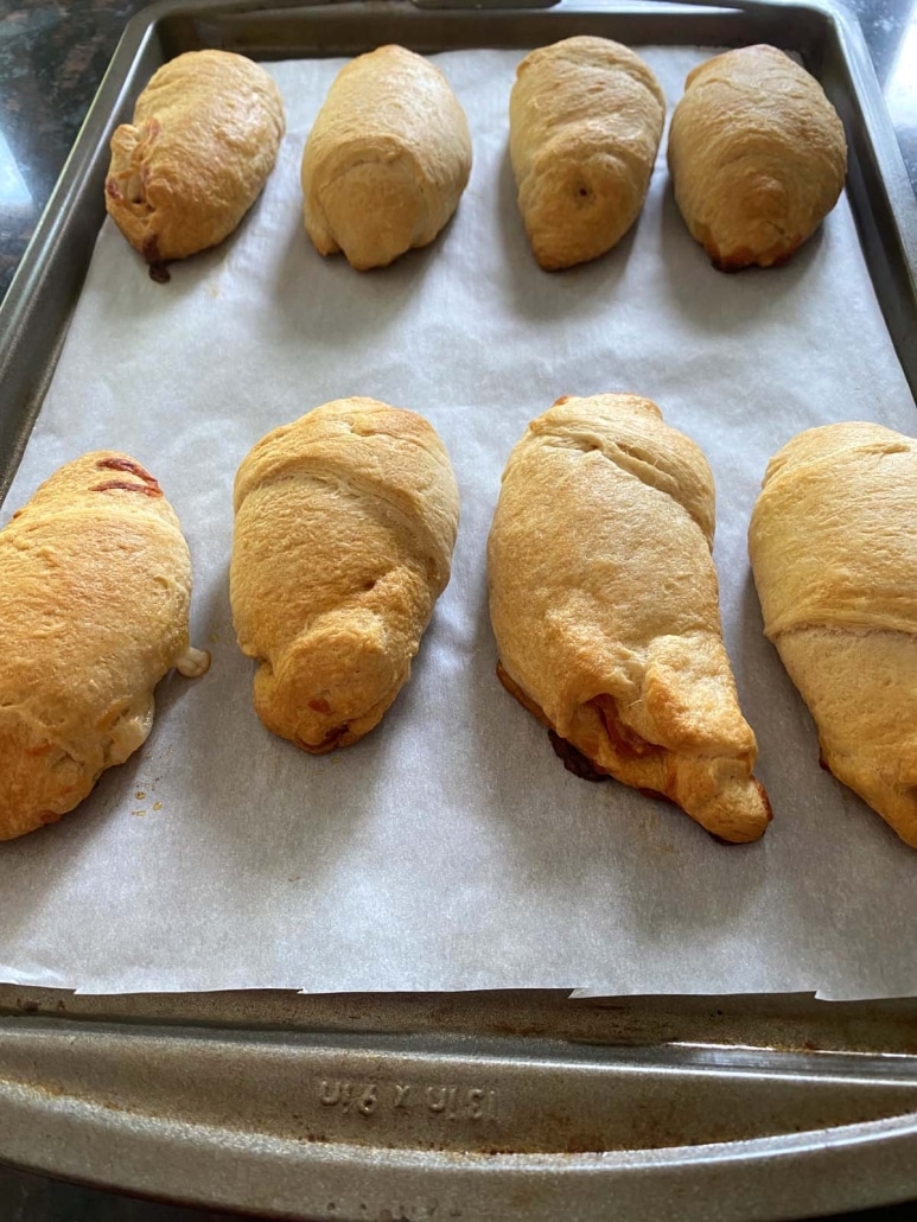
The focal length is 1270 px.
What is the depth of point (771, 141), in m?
0.348
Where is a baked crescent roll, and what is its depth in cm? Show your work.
Position in the image: (624, 608)
Opposite edges: (558, 402), (723, 839)
Apparent size = √((723 − 558)² + (839 − 402)²) = 467 px
Real size ≈ 9.8 cm
Distance = focal length × real size ÷ apparent size = 1270 × 9.8 ÷ 467 = 26.7 cm
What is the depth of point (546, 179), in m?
0.355
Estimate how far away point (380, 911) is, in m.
0.250
